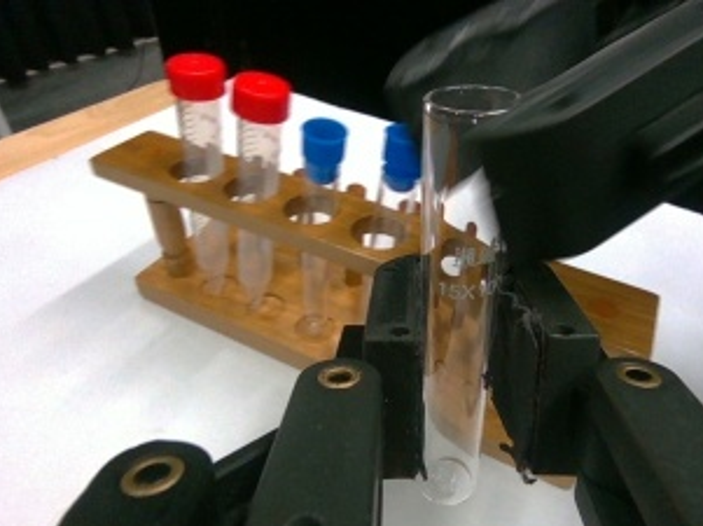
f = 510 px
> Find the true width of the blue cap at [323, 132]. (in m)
about 0.015 m
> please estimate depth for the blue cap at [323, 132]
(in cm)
about 18.0 cm
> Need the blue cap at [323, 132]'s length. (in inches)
about 0.9 in
